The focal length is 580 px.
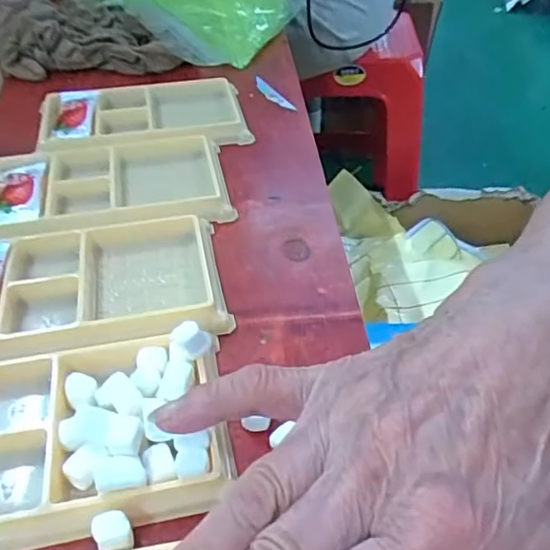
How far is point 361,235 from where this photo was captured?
102.8cm

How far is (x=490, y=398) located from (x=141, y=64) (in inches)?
14.64

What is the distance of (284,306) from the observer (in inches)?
10.62

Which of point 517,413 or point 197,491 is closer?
point 517,413

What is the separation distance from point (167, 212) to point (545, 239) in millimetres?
182

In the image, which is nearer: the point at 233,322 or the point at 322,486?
the point at 322,486

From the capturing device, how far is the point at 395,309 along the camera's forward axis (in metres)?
0.879

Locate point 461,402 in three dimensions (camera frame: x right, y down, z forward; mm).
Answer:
(54, 37, 167)

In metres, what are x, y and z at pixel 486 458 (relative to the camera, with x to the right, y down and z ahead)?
(0.058, 0.050, 0.157)

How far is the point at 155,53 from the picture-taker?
435 millimetres

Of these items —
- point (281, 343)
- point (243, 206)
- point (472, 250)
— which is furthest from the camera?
point (472, 250)

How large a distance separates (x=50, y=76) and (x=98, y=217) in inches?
8.13

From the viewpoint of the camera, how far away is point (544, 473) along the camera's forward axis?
157 millimetres

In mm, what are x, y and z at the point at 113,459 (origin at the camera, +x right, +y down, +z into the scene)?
(-55, 63, 197)

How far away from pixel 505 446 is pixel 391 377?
0.037m

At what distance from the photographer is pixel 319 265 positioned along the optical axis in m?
0.290

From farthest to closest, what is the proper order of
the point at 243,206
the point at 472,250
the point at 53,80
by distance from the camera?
1. the point at 472,250
2. the point at 53,80
3. the point at 243,206

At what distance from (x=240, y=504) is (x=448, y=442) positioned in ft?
0.202

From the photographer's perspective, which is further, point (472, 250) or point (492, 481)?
point (472, 250)

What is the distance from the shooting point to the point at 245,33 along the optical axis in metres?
0.456

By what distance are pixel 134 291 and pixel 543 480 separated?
0.628 feet

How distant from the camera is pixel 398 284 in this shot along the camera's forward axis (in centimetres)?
90.9

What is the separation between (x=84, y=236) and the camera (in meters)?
0.290
